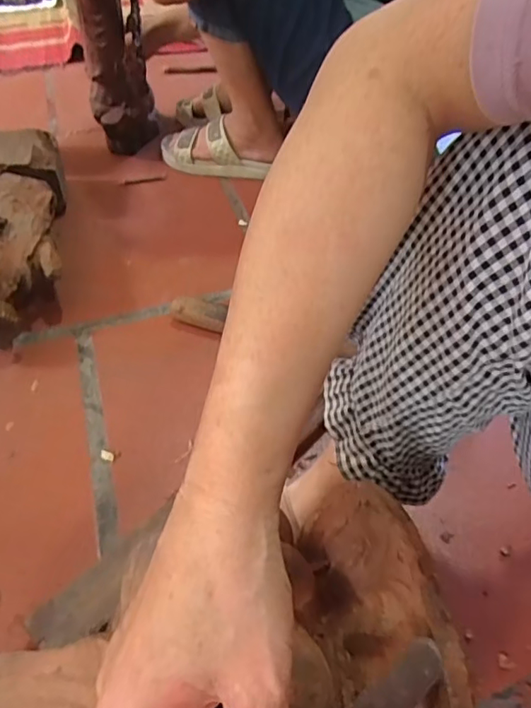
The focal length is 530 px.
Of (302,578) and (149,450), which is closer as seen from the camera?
(302,578)

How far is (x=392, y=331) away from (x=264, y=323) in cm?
14.2

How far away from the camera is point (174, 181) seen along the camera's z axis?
88.3 centimetres

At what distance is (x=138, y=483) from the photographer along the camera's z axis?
0.55 m

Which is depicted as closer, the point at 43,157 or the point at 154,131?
the point at 43,157

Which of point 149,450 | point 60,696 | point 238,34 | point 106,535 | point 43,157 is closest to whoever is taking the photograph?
point 60,696

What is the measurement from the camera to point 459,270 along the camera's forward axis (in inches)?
10.22

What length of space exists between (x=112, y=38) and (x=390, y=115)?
76.1 cm

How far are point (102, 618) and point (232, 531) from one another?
1.005 ft

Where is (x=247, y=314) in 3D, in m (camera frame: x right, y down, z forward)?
(-0.007, -0.017, 0.221)

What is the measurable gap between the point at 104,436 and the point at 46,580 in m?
0.14

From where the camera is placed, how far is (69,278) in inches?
28.67

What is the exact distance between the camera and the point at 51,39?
1.22 metres

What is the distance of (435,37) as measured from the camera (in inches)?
7.69

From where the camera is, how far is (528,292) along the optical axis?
23.0cm

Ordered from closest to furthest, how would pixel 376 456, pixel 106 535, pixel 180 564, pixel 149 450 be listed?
pixel 180 564
pixel 376 456
pixel 106 535
pixel 149 450

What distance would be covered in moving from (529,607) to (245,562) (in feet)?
1.28

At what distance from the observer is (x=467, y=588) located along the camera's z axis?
0.48 metres

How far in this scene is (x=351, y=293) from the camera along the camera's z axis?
0.742 feet

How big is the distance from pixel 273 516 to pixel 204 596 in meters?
0.04

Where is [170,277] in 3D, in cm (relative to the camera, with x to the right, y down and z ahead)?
(-13.5, -11.2, 76.8)

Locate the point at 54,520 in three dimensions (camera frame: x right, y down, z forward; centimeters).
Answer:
(-19.7, 15.4, 53.3)

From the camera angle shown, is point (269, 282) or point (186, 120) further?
point (186, 120)
